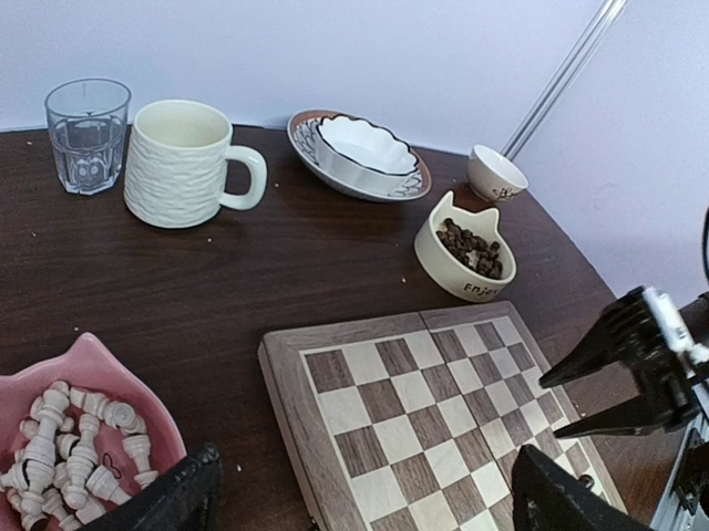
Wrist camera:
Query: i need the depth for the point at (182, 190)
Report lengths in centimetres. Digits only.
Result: 28.0
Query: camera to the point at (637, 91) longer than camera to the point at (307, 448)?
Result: Yes.
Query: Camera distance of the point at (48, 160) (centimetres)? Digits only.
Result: 28.8
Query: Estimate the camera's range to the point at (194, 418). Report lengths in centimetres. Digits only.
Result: 21.6
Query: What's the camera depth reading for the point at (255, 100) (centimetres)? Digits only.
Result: 47.4
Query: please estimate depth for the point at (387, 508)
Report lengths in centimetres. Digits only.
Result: 20.5
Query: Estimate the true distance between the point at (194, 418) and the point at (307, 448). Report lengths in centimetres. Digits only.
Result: 7.8
